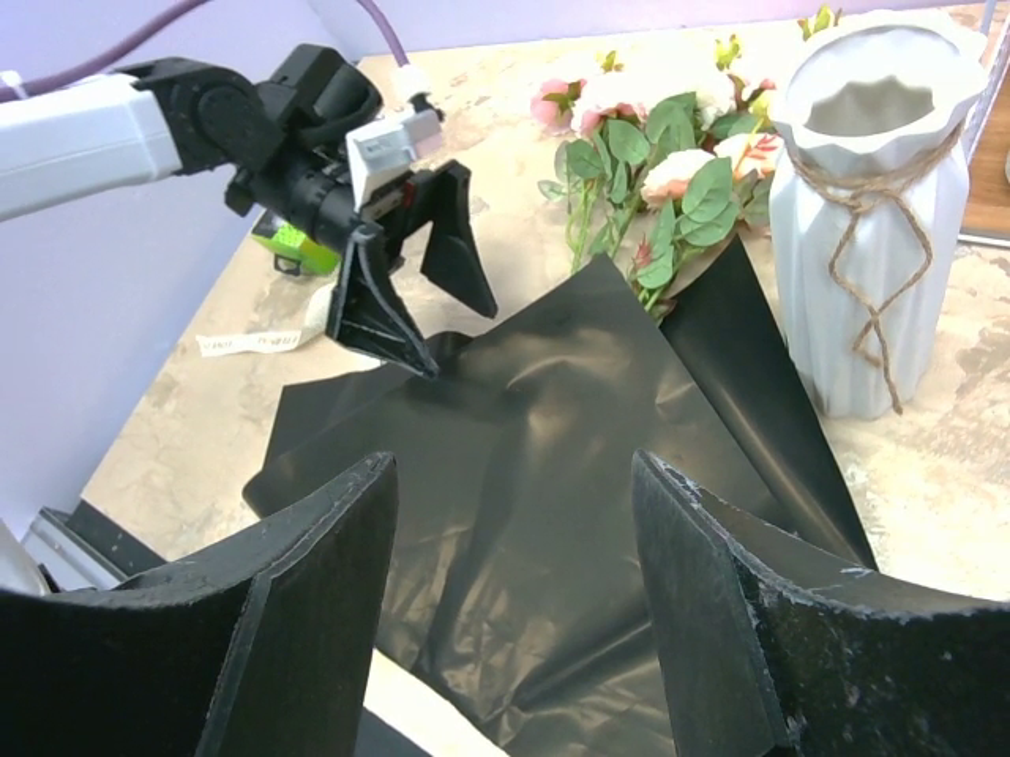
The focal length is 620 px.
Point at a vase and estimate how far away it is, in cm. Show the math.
Location: (868, 197)
Endpoints: (770, 196), (959, 226)
Apparent size = sqrt((959 - 770)**2 + (226 - 196)**2) = 191 px
True size ~ 7.7 cm
Distance = focal length * true size / apparent size = 620 * 7.7 / 191 = 25.0 cm
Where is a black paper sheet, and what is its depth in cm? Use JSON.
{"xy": [513, 611], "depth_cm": 43.9}
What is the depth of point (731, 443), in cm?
41.7
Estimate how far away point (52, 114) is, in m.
0.336
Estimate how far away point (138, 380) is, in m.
0.768
